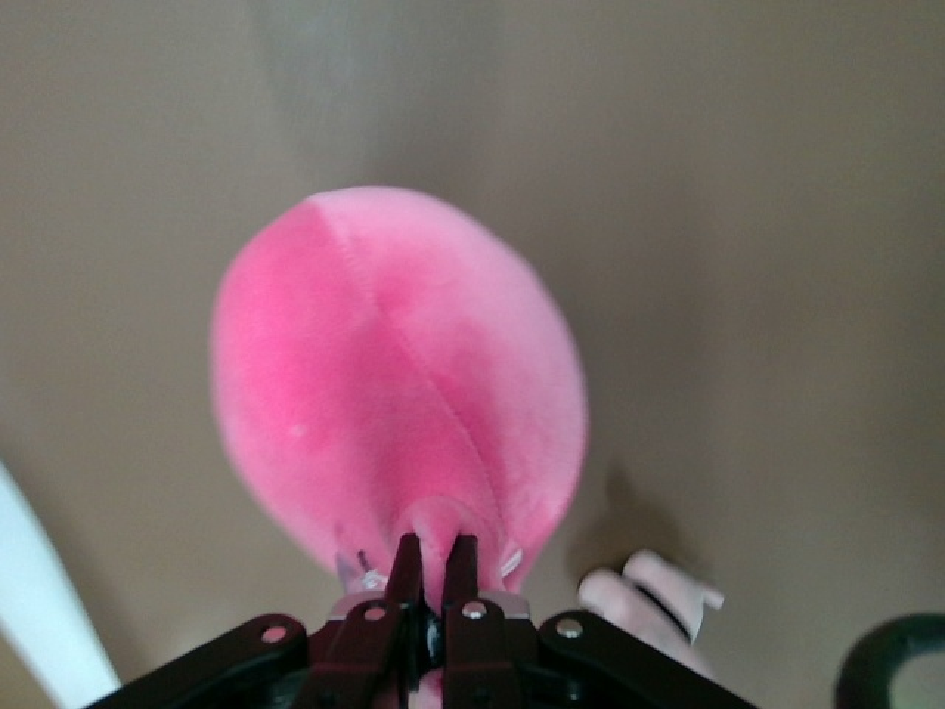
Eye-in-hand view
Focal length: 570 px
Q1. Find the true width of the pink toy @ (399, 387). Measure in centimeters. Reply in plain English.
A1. Something like 15.7 centimetres.

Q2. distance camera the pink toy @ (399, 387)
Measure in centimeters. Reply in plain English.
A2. Close to 20.2 centimetres.

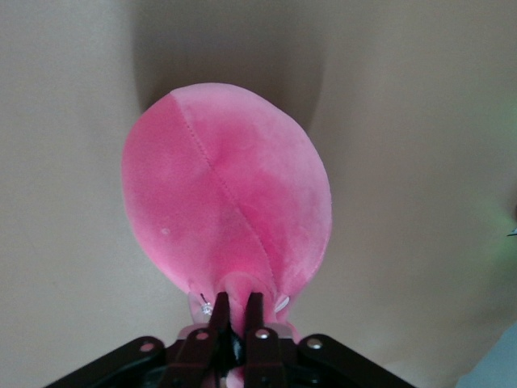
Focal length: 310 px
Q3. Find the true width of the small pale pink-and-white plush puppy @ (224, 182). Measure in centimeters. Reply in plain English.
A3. Something like 13.6 centimetres.

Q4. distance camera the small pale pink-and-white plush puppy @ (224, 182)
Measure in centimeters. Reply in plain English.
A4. Close to 16.5 centimetres.

